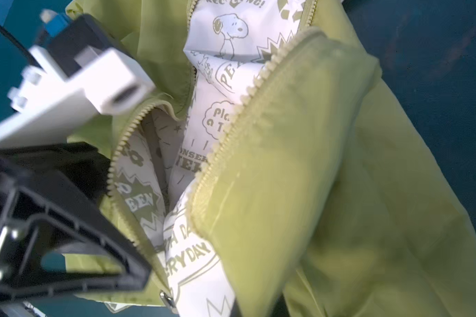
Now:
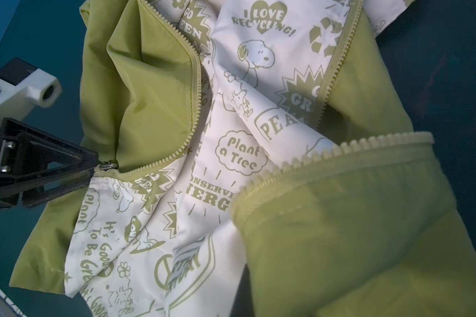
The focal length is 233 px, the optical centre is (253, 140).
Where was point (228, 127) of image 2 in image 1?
[213, 99]
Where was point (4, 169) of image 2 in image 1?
moved
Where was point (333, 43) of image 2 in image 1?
[300, 8]
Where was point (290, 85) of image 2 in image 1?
[265, 53]
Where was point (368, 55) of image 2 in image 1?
[332, 14]
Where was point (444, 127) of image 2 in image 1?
[411, 75]
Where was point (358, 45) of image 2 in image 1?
[323, 7]
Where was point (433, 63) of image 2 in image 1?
[397, 18]
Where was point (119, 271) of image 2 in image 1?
hidden
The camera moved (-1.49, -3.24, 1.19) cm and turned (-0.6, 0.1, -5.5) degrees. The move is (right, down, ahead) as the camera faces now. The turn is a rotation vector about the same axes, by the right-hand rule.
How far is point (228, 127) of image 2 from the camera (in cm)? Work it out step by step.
Same point in image 1: (213, 99)
Lens distortion: small
With the camera's turn undone = (213, 99) rotated by (0.6, -0.1, 5.5) degrees = (217, 93)
Disparity in y = 93 - 127 = -34 px
Pixels from centre = 93 - 140 = -47 px
Depth = (focal length · move down - pixels from centre · move ahead) / disparity = (233 · (-3.24) - (-47) · 1.19) / (-34) = (-754.92 - (-55.93)) / (-34) = -698.99 / (-34) = 20.6 cm
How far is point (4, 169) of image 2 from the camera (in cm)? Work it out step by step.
Same point in image 1: it moved, so can't triangulate
Depth by eye ≈ 19.4 cm
